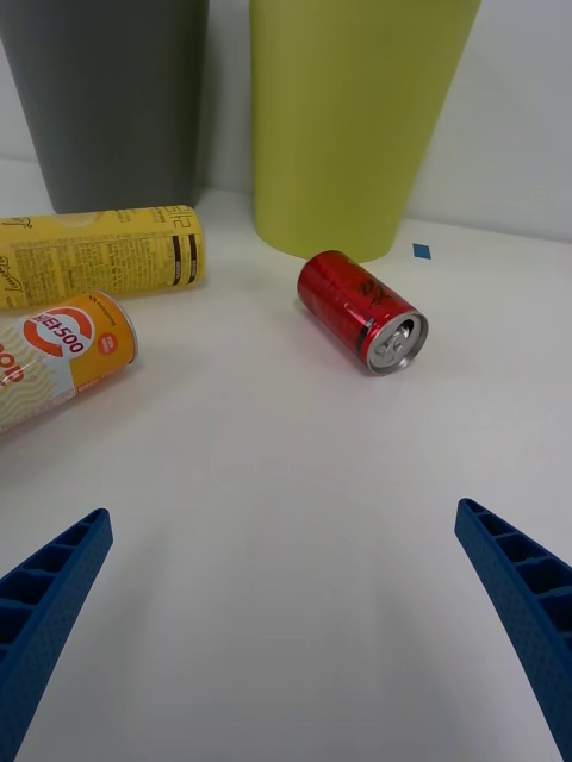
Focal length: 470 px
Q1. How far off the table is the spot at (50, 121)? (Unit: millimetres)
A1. 96

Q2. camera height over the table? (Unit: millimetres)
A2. 206

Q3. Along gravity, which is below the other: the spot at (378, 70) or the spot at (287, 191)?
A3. spot at (287, 191)

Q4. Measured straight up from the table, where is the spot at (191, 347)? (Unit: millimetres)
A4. 0

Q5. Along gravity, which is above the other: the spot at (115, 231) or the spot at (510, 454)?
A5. spot at (115, 231)

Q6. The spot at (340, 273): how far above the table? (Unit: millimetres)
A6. 50

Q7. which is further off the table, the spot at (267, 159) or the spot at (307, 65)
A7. spot at (307, 65)

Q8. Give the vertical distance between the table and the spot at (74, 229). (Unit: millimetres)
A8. 59

